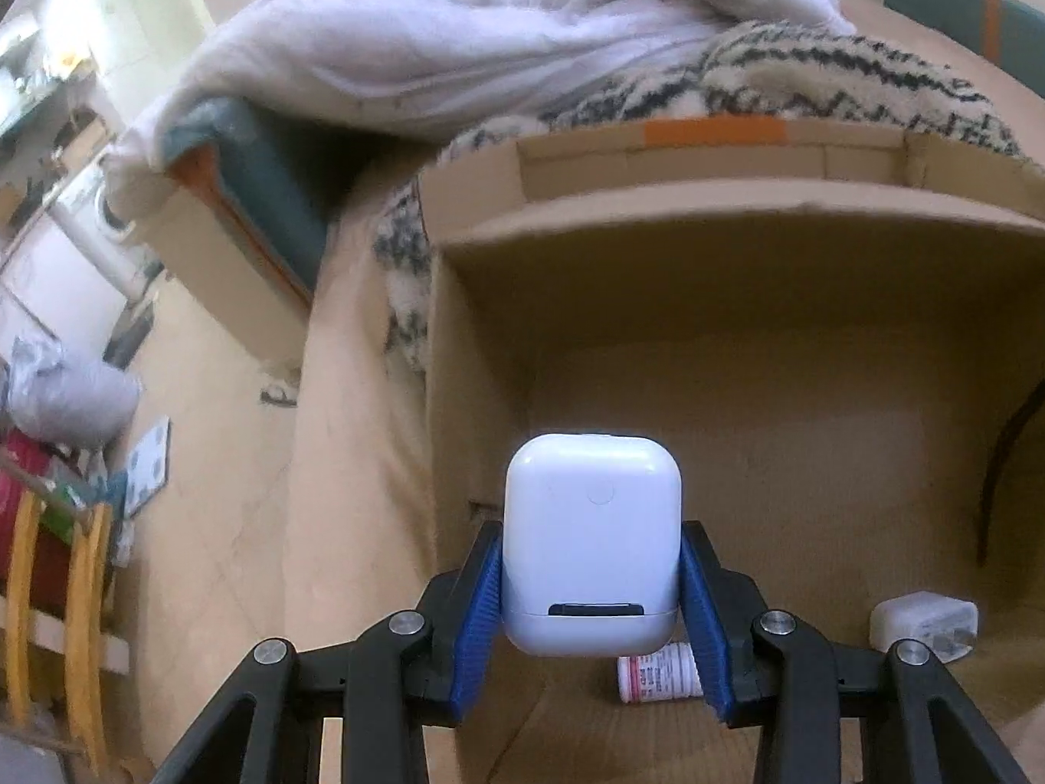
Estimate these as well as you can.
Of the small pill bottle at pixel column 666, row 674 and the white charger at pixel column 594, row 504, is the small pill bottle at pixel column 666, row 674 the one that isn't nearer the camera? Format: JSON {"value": "yes"}
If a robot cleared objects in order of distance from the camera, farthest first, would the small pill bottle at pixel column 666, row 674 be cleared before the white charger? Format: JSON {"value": "yes"}
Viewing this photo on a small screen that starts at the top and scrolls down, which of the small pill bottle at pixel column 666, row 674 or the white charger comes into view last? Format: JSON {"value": "the small pill bottle"}
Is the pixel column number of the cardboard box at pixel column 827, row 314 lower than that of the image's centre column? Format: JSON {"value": "no"}
